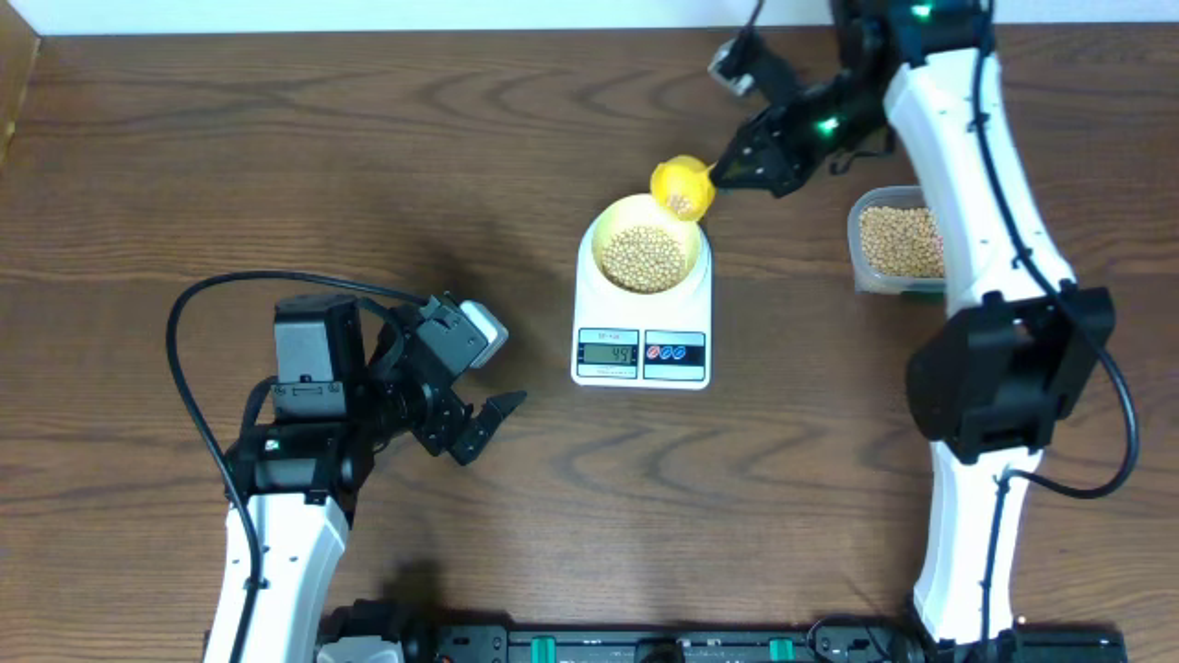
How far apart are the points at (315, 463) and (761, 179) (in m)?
0.453
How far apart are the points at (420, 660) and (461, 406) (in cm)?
23.0
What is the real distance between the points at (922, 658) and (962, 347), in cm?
31.9
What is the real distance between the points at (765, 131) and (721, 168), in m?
0.096
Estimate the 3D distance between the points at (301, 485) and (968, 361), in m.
0.414
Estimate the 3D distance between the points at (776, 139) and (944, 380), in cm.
25.7
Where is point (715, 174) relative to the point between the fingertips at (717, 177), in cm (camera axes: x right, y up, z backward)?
-0.3, 0.2, 0.7
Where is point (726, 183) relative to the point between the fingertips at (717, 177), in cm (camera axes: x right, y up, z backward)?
0.7, -0.7, 0.9
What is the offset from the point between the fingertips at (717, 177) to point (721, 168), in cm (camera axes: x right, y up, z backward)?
0.1, 0.6, 1.5
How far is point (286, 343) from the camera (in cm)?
57.5
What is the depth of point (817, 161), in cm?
72.1
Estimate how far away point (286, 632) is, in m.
0.470
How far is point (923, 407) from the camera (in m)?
0.584
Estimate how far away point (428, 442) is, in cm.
70.5
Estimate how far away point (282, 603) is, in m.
0.478
